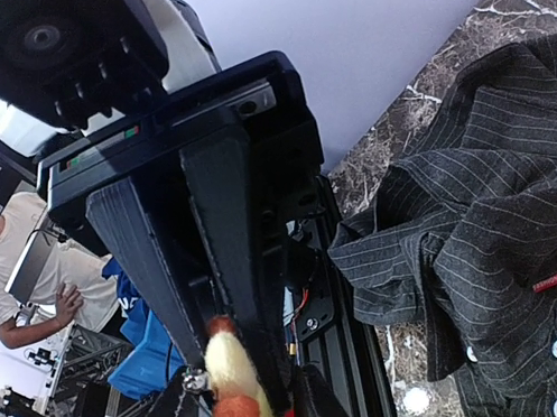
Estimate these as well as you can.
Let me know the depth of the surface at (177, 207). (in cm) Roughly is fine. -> 12 cm
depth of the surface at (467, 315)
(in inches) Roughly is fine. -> 8 in
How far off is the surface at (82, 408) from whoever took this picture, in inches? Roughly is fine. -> 104 in
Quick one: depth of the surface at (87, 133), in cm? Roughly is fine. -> 12 cm
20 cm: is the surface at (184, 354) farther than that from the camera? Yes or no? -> no
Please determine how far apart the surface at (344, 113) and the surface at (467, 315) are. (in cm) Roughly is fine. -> 45 cm
